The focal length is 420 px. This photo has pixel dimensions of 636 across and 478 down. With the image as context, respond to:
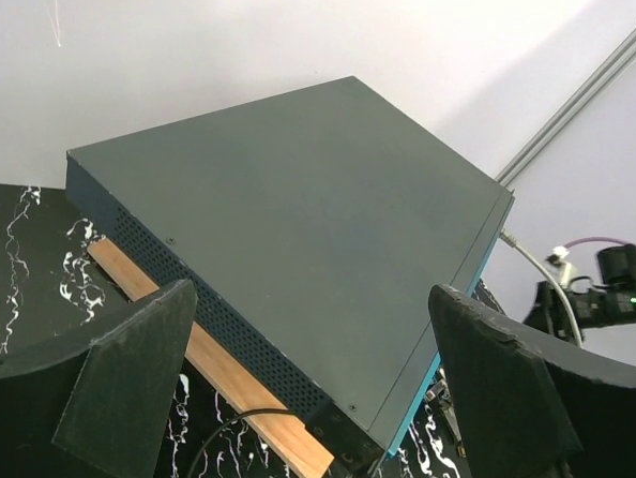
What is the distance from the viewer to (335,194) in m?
0.385

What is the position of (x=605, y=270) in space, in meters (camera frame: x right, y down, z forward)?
(0.465, 0.051, 0.668)

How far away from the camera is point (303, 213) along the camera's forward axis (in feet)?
1.138

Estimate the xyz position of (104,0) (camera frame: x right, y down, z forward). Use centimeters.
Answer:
(-24.1, -26.9, 46.8)

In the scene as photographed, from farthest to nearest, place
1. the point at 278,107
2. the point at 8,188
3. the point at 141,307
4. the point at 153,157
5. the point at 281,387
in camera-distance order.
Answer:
the point at 8,188 > the point at 278,107 > the point at 153,157 > the point at 281,387 > the point at 141,307

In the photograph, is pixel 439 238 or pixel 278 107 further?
pixel 278 107

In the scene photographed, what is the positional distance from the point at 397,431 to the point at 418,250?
176 millimetres

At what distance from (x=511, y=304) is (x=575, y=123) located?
0.447 metres

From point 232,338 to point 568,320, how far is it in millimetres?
631

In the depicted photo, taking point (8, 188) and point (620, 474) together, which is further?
point (8, 188)

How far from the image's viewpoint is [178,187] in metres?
0.306

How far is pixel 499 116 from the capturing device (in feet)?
2.903

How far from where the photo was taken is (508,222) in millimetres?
1055

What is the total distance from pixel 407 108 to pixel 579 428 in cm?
76.4

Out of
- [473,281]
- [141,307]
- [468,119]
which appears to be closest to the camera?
[141,307]

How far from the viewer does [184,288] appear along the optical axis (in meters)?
0.138

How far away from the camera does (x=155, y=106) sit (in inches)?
23.24

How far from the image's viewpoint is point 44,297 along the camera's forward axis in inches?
20.30

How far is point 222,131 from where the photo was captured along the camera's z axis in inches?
14.81

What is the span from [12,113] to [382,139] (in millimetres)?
470

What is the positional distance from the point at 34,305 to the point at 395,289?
44.4cm

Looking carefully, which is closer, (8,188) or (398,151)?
(398,151)

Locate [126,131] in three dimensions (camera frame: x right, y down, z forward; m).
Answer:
(-0.277, -0.156, 0.603)
